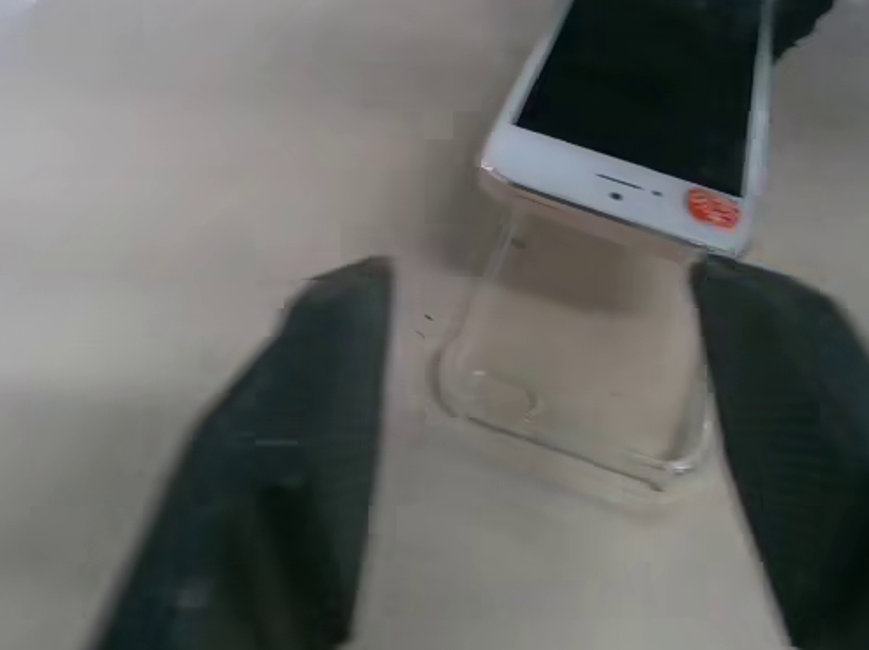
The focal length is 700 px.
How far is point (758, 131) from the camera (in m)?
0.163
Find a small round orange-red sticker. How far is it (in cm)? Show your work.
Pixel: (711, 208)
Edge pixels: (687, 200), (738, 218)
Apparent size = √((738 - 687)² + (218 - 200)²) = 54 px
Actual size ≈ 1.1 cm
Depth = focal length × actual size / apparent size = 700 × 1.1 / 54 = 14.3 cm
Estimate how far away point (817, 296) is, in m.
0.082
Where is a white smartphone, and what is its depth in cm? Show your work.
Pixel: (631, 127)
Edge pixels: (528, 60), (765, 127)
Apparent size = √((765 - 528)² + (127 - 60)²) = 246 px
Actual size ≈ 5.9 cm
Depth = focal length × actual size / apparent size = 700 × 5.9 / 246 = 16.8 cm
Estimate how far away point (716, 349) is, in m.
0.096
